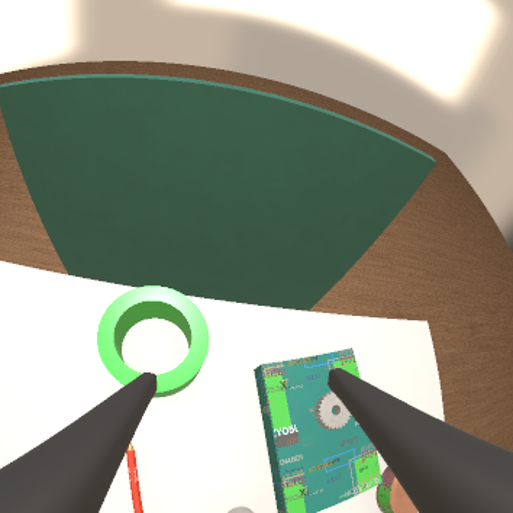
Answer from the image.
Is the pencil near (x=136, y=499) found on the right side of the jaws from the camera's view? No
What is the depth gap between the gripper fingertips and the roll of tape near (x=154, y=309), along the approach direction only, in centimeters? Roughly 15.7 cm
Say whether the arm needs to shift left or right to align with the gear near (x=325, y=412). Right
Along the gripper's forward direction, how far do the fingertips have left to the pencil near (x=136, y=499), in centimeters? Roughly 4.8 cm
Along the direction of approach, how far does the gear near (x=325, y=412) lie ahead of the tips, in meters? Roughly 0.105 m
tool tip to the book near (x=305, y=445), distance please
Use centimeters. Roughly 17.2 cm
